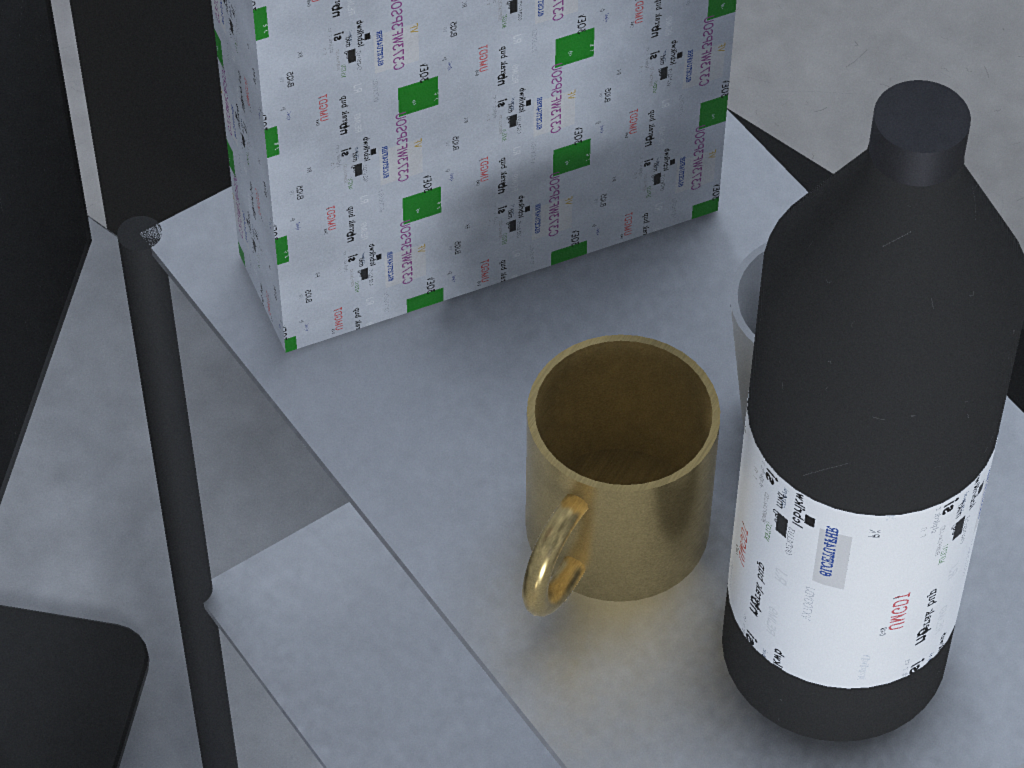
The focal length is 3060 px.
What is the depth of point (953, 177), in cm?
95.3
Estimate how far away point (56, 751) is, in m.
1.811
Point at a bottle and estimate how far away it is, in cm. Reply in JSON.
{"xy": [870, 427], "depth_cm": 100.5}
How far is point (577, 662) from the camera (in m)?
1.191
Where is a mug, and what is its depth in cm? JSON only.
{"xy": [618, 439], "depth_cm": 124.0}
